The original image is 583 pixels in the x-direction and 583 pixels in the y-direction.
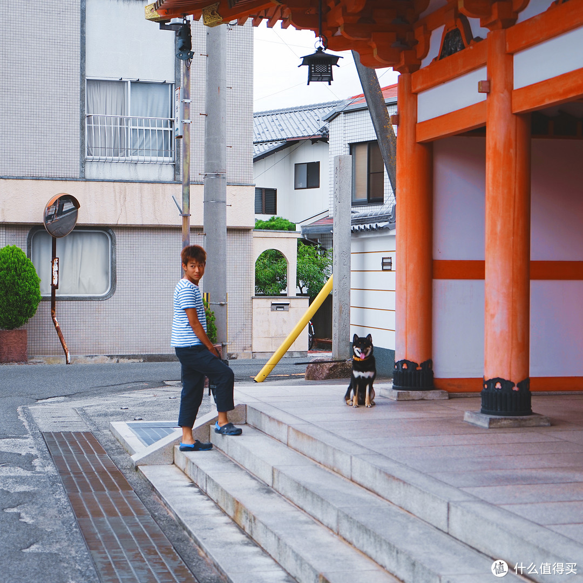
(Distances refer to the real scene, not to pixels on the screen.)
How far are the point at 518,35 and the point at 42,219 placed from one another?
13755 millimetres

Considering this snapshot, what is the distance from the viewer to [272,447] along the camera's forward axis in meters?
6.59

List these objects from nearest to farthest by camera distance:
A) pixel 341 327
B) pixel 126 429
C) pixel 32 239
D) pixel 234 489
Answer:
1. pixel 234 489
2. pixel 126 429
3. pixel 341 327
4. pixel 32 239

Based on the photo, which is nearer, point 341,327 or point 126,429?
point 126,429

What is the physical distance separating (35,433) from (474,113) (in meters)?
6.25

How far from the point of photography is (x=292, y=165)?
31.8 meters

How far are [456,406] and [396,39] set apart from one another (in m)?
3.87

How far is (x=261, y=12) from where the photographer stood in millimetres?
8156

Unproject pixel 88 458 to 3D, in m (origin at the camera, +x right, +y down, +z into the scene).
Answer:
(-2.15, 1.76, 8.13)

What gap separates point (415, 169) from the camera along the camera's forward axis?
26.4 feet

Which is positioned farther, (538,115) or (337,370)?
(337,370)

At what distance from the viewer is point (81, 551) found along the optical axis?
208 inches

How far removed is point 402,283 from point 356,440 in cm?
263

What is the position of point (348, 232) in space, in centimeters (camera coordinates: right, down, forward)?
(97, -99, 1302)

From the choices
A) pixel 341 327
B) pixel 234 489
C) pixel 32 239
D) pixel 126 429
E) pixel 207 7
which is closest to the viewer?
pixel 234 489

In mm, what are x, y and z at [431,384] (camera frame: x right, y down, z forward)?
(1482, 985, 8125)

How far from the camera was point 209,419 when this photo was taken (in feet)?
25.4

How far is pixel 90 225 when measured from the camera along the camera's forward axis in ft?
60.4

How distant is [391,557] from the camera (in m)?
4.20

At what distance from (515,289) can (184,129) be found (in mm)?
8161

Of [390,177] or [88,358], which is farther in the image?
[88,358]

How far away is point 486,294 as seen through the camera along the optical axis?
6660 mm

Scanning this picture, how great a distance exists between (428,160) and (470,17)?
1.67 m
